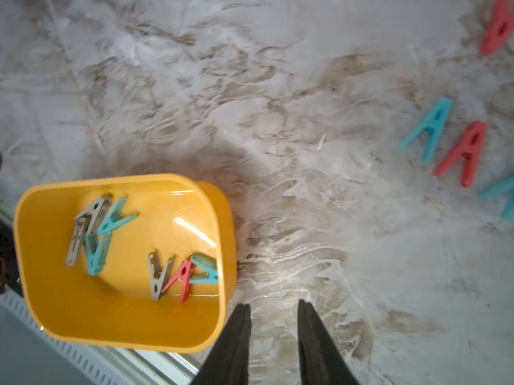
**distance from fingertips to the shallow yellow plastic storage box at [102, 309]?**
About 304mm.

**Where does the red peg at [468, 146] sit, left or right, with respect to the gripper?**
Right.

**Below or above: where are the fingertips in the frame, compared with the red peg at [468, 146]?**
Below.

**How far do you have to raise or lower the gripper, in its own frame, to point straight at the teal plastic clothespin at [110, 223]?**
Down: 69mm.

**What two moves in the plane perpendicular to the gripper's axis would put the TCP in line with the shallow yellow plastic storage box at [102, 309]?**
Left: 225mm and down: 165mm.

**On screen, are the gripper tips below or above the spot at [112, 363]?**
Above.

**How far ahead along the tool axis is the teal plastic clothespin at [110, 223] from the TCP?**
About 165mm.

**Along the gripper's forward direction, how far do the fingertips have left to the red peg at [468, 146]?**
About 130mm.

